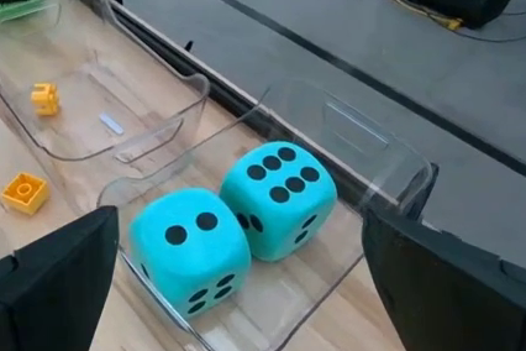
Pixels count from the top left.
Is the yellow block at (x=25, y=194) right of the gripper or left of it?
Left.
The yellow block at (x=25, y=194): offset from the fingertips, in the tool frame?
Left: 19.2 centimetres / down: 12.3 centimetres / forward: 26.5 centimetres.
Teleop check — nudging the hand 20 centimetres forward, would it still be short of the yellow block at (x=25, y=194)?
Yes.
